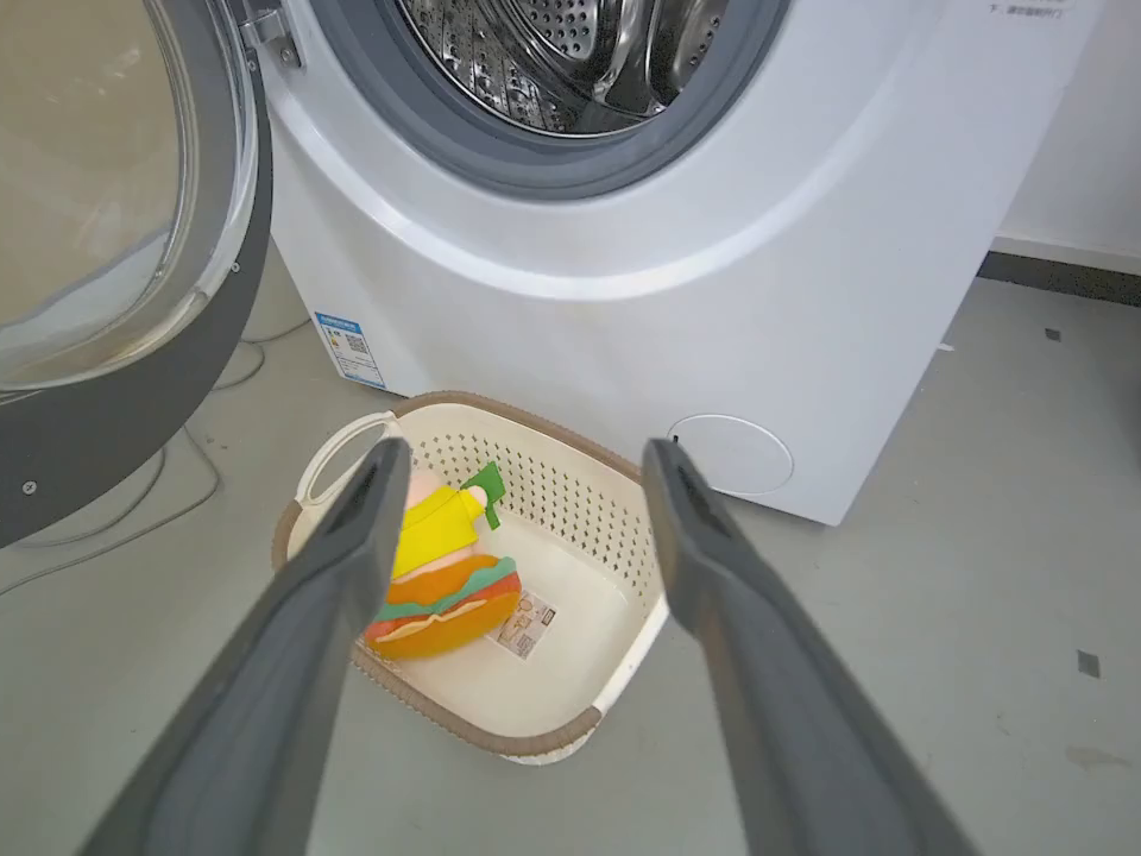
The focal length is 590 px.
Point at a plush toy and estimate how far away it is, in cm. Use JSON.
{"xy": [455, 586], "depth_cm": 48.9}
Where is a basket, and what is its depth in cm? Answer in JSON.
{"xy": [524, 703], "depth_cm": 49.7}
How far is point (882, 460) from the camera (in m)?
0.62
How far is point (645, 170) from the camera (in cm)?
40.0
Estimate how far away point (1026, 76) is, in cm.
26.0
